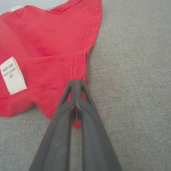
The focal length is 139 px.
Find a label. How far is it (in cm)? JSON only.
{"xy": [13, 75], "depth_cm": 14.1}
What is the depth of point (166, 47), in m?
0.163
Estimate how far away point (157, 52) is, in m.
0.161
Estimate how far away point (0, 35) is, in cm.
25.0
